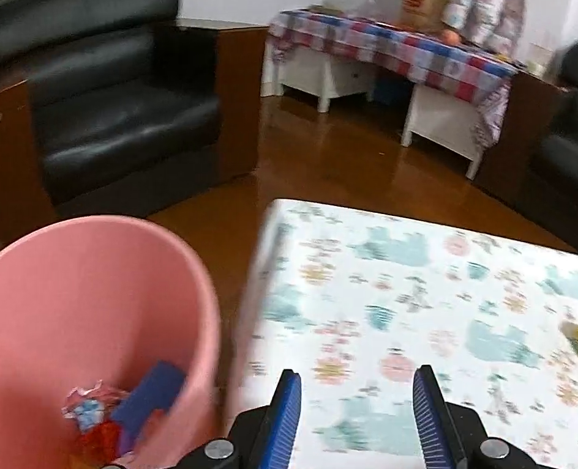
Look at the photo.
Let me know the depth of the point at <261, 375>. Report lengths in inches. 8.3 in
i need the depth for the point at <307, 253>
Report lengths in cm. 30.1 cm
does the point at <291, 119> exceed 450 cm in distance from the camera nope
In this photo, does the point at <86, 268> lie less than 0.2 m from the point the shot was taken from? nope
